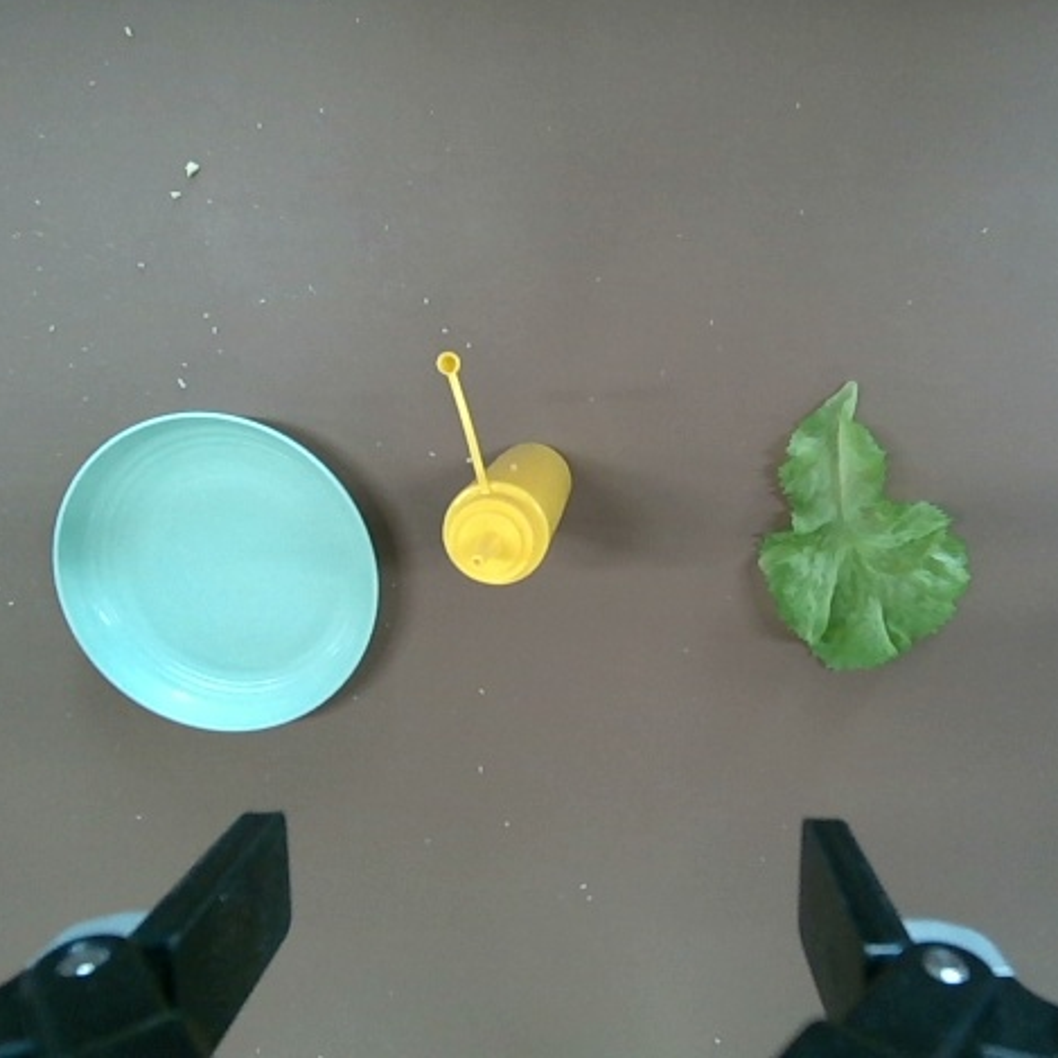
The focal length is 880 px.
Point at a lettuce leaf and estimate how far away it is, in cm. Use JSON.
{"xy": [860, 542], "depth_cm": 51.8}
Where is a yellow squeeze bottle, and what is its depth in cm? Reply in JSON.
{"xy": [504, 517], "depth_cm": 37.6}
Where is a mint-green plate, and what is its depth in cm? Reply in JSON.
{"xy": [215, 569], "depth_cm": 54.0}
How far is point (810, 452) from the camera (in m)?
0.511
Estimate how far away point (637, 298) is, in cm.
50.4
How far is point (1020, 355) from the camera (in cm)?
50.3
